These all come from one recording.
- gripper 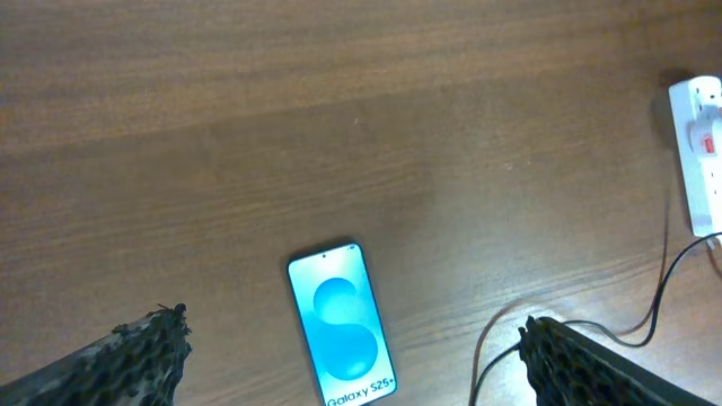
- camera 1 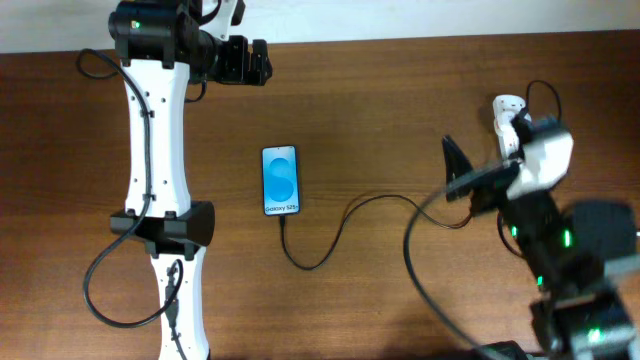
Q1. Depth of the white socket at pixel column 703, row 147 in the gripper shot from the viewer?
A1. 44.5 centimetres

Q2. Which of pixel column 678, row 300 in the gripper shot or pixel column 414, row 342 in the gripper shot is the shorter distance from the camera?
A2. Pixel column 414, row 342 in the gripper shot

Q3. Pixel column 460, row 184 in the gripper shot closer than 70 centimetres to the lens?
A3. Yes

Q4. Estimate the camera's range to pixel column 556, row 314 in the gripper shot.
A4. 42.7 centimetres

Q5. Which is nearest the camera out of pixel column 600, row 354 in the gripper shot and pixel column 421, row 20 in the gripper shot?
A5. Pixel column 600, row 354 in the gripper shot

